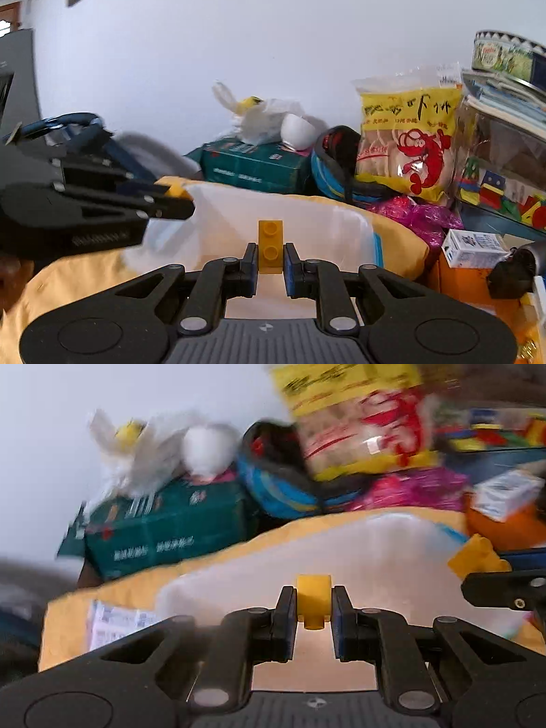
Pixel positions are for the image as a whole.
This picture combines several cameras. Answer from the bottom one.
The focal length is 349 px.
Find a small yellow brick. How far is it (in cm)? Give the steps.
Position in the image: (314, 597)
Edges: (313, 574), (313, 630)
Size in pixels = 630 - 574 = 56 px
True size ≈ 2.3 cm
Depth = focal length × true size / size in pixels = 349 × 2.3 / 56 = 14.3 cm
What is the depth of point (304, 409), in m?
0.56
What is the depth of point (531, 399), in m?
0.48
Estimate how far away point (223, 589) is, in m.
0.30
